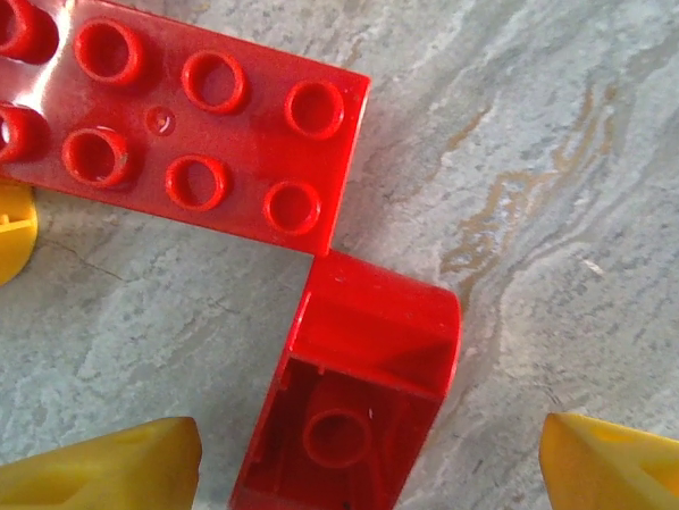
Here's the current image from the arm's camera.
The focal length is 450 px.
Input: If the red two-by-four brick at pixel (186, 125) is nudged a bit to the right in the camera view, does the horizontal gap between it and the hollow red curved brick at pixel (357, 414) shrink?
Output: yes
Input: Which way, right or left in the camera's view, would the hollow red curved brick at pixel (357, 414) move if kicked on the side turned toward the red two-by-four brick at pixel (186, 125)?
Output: right
